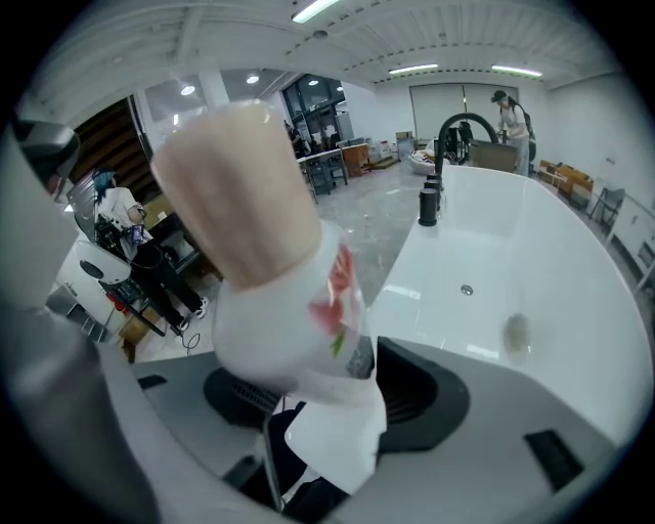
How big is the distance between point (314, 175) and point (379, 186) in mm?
1275

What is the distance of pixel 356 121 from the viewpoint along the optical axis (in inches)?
187.50

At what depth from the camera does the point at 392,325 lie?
0.202 m

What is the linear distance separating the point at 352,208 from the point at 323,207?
540 millimetres

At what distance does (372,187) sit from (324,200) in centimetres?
89.4

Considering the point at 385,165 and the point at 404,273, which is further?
the point at 385,165

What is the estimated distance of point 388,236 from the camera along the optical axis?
1.330 m

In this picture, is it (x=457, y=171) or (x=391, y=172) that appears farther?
(x=391, y=172)

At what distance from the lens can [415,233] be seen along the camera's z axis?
0.347 m

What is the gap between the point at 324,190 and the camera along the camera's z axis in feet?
10.361

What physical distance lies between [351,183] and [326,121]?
196.59 inches

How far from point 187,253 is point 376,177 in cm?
374.9

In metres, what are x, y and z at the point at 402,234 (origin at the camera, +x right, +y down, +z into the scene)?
(0.644, -0.243, 1.298)

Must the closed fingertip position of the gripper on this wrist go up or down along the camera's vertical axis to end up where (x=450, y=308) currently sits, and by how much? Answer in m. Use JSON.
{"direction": "down", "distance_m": 0.164}

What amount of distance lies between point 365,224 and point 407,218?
17.84 inches

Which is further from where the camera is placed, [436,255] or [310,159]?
[310,159]

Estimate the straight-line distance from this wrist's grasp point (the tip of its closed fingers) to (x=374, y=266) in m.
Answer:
1.045

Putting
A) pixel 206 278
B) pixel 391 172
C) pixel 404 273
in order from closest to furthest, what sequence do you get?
pixel 404 273 → pixel 206 278 → pixel 391 172

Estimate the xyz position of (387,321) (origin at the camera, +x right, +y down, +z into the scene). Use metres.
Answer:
(0.082, 0.087, 0.209)

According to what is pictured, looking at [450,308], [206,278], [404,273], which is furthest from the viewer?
[206,278]

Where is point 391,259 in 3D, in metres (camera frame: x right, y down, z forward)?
(0.452, -0.019, 1.105)

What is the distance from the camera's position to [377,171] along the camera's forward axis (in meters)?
3.730

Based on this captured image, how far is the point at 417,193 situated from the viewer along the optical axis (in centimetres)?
195.2

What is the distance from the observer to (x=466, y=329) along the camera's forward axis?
50.1cm

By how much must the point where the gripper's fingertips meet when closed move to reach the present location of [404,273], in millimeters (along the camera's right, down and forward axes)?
(143, -31, 161)

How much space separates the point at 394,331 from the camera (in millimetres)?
196

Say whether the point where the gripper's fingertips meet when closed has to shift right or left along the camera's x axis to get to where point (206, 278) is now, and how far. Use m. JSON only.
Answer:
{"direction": "left", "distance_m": 1.593}
